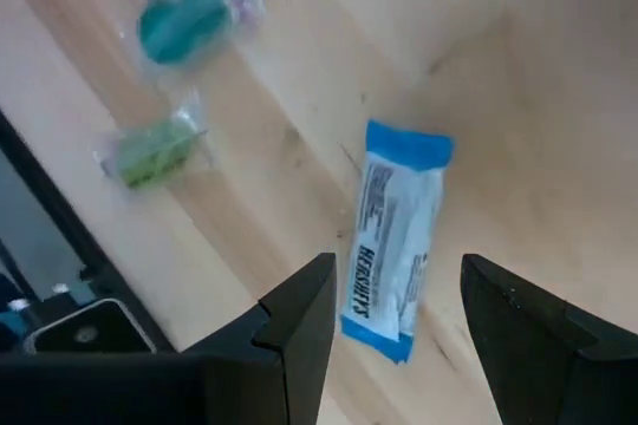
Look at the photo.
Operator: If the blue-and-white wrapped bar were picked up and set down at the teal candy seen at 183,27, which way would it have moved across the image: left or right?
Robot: left
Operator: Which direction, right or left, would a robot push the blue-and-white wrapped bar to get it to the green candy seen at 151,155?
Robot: left
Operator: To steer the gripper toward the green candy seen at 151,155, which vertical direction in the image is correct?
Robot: up
